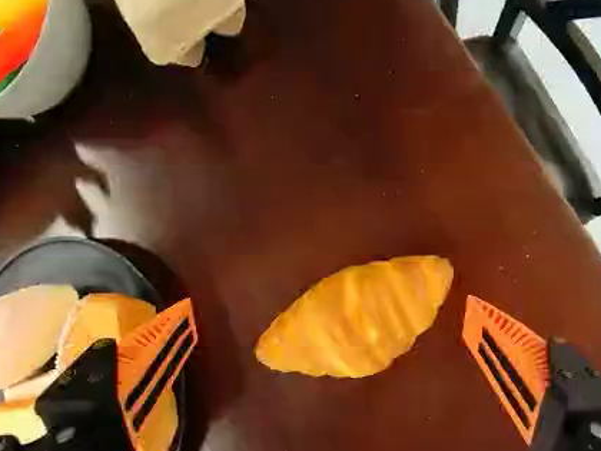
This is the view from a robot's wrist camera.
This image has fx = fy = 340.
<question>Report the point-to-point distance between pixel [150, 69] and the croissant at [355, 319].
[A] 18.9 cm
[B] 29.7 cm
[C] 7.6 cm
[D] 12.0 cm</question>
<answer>[B]</answer>
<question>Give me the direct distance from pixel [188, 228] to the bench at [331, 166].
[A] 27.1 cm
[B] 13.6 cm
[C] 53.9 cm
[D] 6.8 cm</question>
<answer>[B]</answer>
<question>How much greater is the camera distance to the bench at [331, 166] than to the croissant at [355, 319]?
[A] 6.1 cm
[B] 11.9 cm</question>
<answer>[A]</answer>
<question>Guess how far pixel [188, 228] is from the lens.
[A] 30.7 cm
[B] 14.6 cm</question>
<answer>[A]</answer>
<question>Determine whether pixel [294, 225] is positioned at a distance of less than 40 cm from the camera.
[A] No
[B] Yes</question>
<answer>[B]</answer>
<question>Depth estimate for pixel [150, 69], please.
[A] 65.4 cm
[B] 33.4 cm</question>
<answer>[B]</answer>
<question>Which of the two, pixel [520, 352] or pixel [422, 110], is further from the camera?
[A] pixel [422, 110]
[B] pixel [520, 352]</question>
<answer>[A]</answer>
